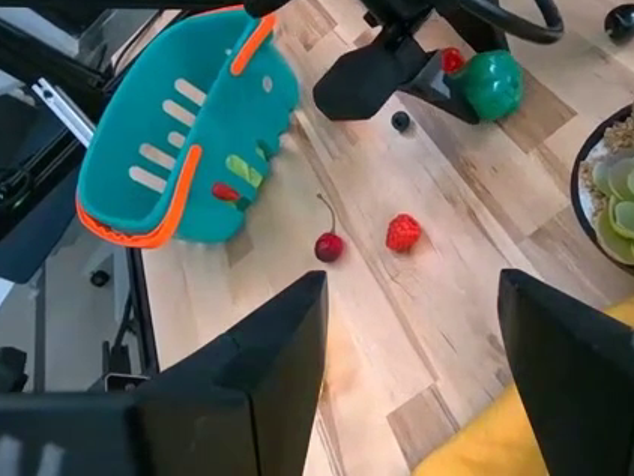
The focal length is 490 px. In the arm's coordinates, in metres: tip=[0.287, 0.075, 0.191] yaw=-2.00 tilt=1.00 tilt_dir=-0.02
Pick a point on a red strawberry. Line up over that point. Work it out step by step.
Red strawberry: pixel (404, 228)
Spot straight below the gripper: (595, 402)
Gap right in the image ≈ -0.098 m
Gap up in the image ≈ 0.121 m
Image right, in the arm's axes = (cos(yaw), sin(yaw)) = (cos(-2.00), sin(-2.00)) = (-0.416, -0.909)
Image up, in the arm's axes = (-sin(yaw), cos(yaw)) = (0.909, -0.416)
Move = gap right · image right + gap up · image up = -0.098 · (-0.416, -0.909) + 0.121 · (0.909, -0.416) = (0.151, 0.039) m
Goal = tip + move = (0.287, 0.075) + (0.151, 0.039) = (0.438, 0.114) m
Distance to move = √(0.151² + 0.039²) = 0.156 m
Already lined up (within 0.02 m)? 0.156 ≥ 0.02, so no
